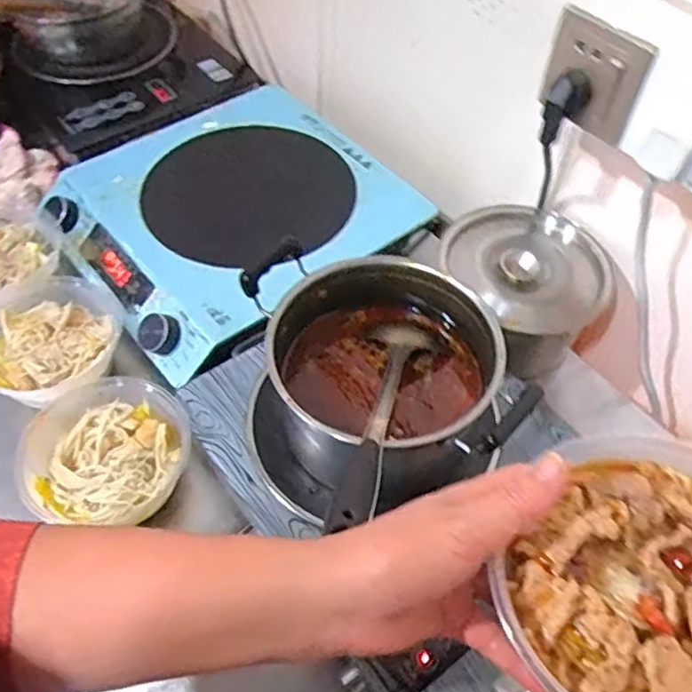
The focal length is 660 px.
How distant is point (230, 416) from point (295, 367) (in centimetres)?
8.6

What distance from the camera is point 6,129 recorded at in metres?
0.86

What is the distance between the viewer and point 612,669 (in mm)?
276

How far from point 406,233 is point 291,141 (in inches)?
8.06

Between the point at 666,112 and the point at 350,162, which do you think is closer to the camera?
the point at 666,112

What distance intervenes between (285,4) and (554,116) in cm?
49.8

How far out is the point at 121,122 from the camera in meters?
0.85

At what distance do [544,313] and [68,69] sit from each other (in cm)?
70.7

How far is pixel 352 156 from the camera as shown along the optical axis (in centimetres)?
81.7

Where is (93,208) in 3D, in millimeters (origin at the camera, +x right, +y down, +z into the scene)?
(-286, -156, 758)

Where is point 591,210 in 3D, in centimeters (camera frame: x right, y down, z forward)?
(25.7, -14.2, 69.6)

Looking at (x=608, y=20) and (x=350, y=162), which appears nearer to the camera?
(x=608, y=20)

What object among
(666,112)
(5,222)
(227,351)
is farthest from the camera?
(5,222)

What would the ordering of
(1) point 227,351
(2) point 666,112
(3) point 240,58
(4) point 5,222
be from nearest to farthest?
(2) point 666,112
(1) point 227,351
(4) point 5,222
(3) point 240,58

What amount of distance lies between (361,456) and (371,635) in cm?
17.0

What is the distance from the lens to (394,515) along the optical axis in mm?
302

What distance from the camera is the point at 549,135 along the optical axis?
1.950 ft

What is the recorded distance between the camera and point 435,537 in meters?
0.28

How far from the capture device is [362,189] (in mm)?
763

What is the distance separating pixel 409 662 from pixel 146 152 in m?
0.62

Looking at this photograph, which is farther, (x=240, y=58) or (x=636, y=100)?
(x=240, y=58)

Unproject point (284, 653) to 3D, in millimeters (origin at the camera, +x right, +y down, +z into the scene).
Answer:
(-27, 137, 292)

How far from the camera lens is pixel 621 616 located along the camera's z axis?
0.947 ft
